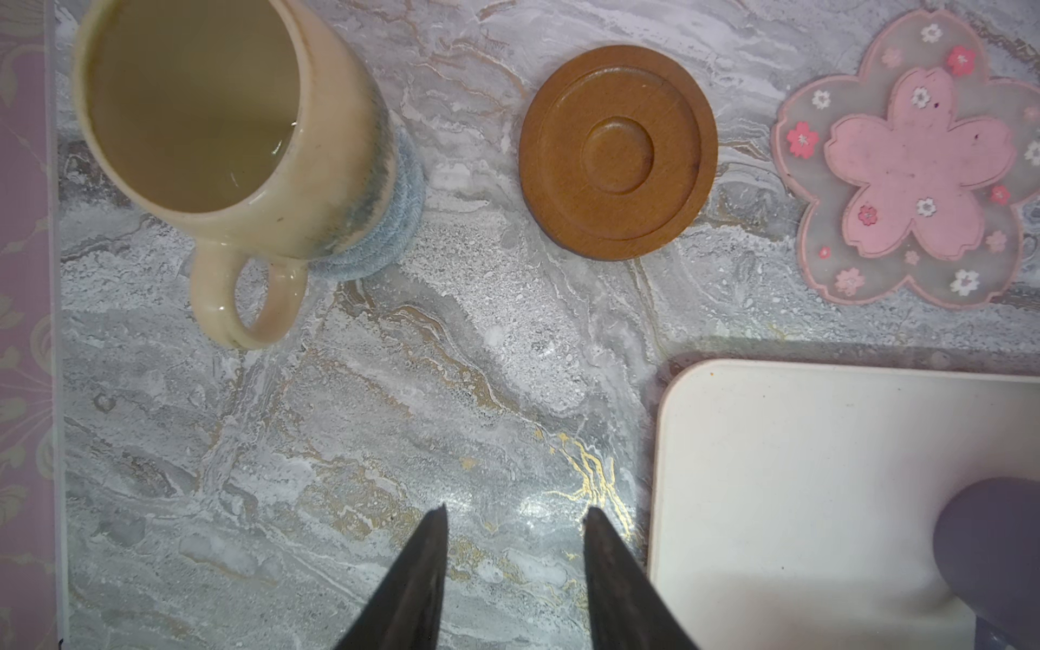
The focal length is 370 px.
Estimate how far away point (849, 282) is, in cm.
20.8
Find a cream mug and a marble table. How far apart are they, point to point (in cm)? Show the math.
Cream mug: pixel (190, 106), depth ≈ 15.7 cm
Marble table: pixel (337, 405), depth ≈ 22.7 cm
Difference in the image plane ≈ 13.9 cm
Depth difference = 22.7 - 15.7 = 7.0 cm
Distance = √(difference in the image plane² + depth difference²) = √(13.9² + 7.0²) = 15.6 cm
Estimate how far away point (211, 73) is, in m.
0.157
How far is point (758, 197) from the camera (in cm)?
21.1
